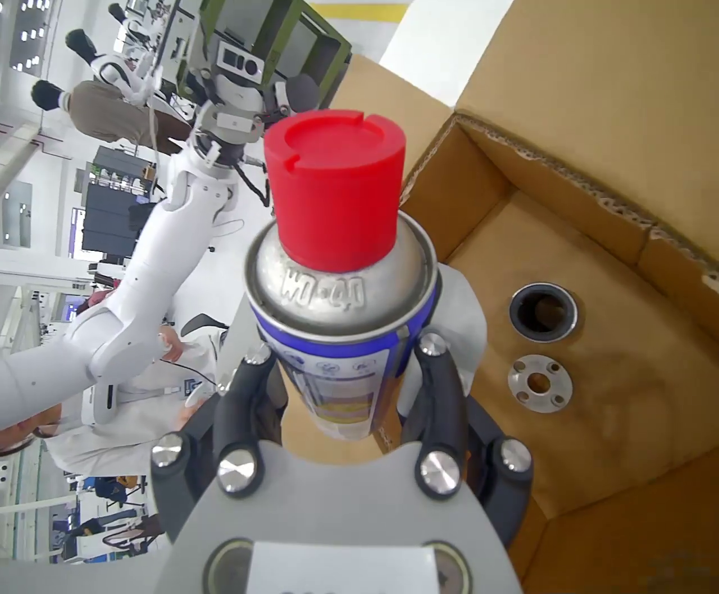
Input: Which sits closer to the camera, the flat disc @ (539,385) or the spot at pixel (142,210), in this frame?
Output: The flat disc @ (539,385)
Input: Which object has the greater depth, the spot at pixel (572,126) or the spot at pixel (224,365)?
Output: The spot at pixel (572,126)
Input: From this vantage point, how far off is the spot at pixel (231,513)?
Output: Approx. 2.0 inches
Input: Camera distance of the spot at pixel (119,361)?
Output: Approx. 15.6 inches
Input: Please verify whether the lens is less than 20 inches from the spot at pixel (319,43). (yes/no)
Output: No
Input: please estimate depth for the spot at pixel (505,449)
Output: Approx. 2.7 inches
